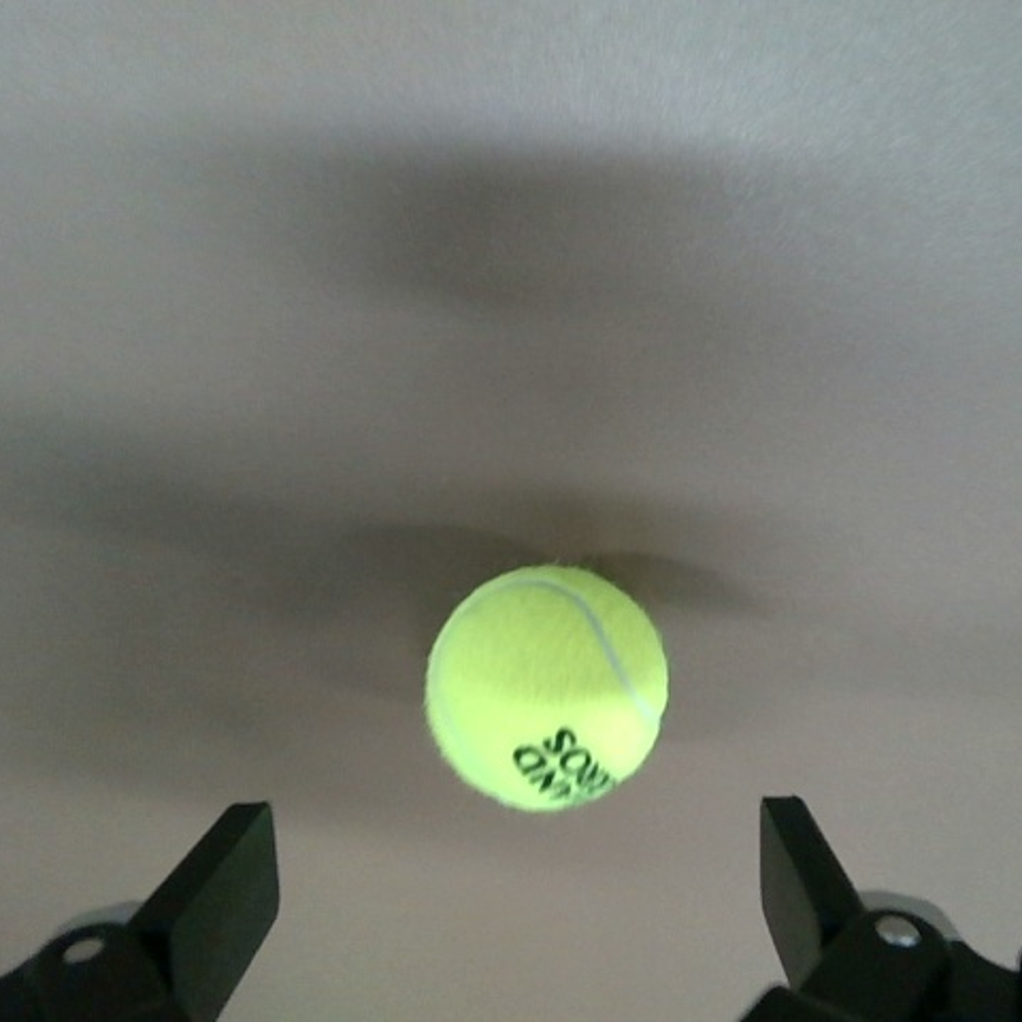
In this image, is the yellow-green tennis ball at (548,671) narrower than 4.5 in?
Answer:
Yes
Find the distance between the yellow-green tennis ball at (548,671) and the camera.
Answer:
Approximately 8.1 in
